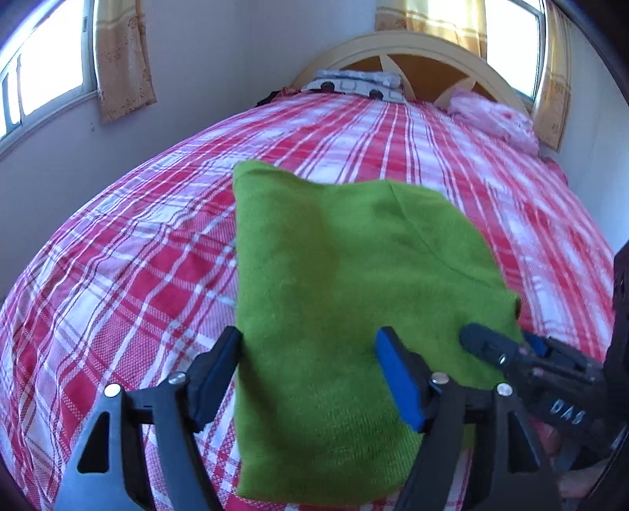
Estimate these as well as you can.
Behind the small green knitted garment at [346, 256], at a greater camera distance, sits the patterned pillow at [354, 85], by 0.85 meters.
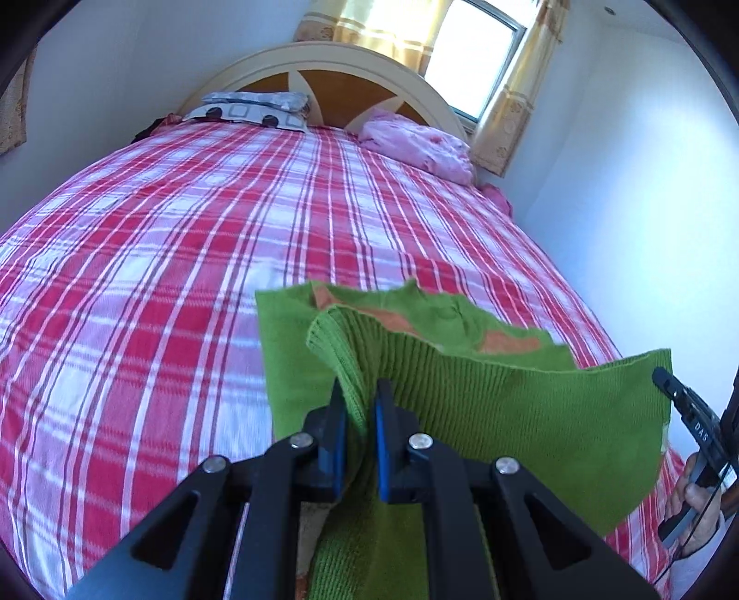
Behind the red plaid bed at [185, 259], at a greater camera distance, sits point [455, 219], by 0.40 meters.
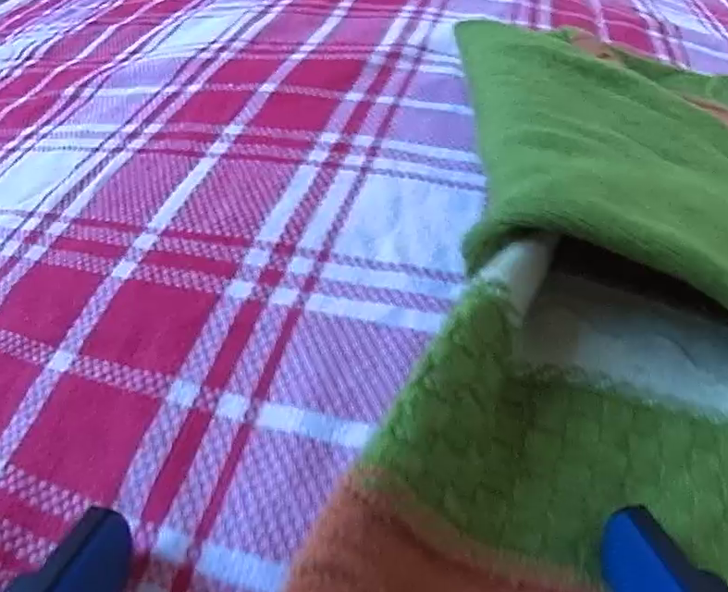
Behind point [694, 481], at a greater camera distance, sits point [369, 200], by 0.08 meters.
